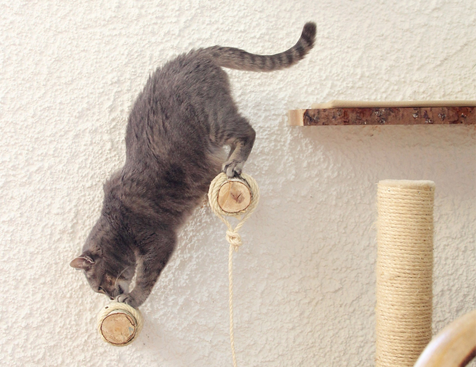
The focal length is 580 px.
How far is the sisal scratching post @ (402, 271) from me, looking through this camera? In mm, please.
950 mm.
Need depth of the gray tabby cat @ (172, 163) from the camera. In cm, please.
107.4 cm.
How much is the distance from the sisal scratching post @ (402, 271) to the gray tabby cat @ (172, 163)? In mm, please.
452 mm.
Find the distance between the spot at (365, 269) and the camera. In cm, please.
117.5 cm.
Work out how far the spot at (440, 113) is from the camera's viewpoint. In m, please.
1.047 m.
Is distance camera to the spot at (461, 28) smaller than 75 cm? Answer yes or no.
No.
